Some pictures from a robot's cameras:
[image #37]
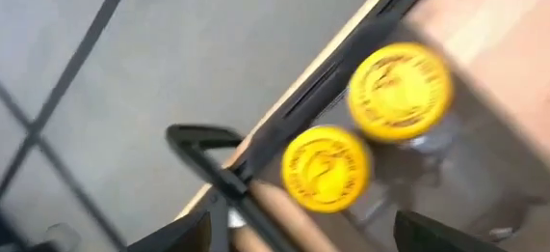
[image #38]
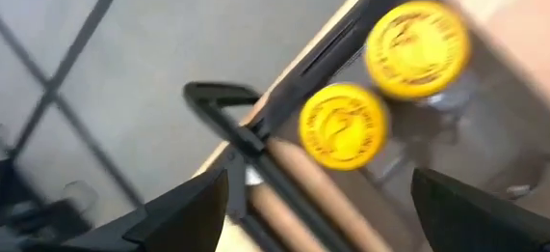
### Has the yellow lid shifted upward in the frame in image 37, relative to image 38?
No.

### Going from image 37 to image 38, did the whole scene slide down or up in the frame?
Up.

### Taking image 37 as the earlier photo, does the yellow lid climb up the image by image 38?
Yes.

